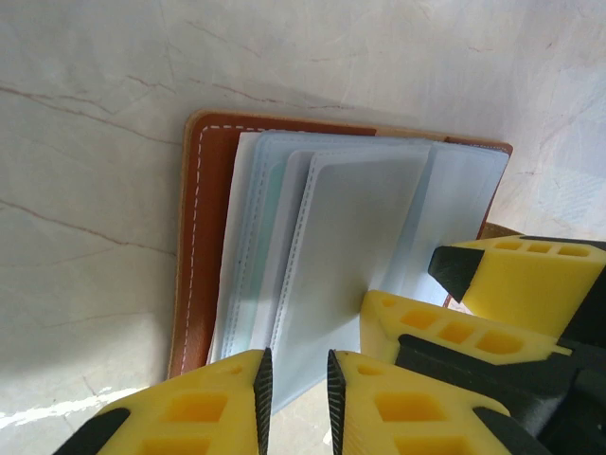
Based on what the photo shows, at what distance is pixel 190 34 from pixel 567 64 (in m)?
0.195

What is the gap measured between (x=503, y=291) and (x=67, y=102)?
162 mm

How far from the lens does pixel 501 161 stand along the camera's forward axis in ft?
0.570

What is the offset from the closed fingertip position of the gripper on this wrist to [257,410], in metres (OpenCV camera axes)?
(-0.009, 0.002, -0.018)

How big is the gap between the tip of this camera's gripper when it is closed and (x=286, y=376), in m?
0.034

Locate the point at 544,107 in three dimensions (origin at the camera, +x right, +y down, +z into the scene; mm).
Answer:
(126, -62, 187)

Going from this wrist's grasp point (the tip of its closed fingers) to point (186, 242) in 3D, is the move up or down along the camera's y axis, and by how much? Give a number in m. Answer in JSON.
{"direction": "up", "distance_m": 0.032}

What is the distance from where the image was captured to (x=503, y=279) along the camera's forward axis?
153 mm

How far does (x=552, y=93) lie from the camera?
186 millimetres

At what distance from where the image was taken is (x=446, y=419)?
60mm

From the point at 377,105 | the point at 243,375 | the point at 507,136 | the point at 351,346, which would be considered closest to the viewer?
the point at 243,375

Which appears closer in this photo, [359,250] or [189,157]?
[189,157]

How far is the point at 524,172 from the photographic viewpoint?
207mm

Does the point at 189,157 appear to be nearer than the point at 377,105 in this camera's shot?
Yes

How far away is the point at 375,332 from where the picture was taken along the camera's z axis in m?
0.116

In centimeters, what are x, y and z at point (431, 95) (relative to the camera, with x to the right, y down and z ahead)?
(4.6, -4.6, 12.8)

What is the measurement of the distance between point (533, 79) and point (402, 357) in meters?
0.147

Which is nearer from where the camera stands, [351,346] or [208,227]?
[208,227]

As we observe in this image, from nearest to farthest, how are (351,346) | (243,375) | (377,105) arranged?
(243,375) < (377,105) < (351,346)

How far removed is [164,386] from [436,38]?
0.123 m

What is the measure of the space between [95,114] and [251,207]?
36 millimetres

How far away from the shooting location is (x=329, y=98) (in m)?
0.102

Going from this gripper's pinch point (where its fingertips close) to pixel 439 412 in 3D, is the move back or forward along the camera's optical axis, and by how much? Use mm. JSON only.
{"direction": "back", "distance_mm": 29}

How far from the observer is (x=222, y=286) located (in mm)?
93

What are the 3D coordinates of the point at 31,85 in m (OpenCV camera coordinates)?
(-0.045, -0.024, 0.062)

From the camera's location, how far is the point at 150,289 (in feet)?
0.303

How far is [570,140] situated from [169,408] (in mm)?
271
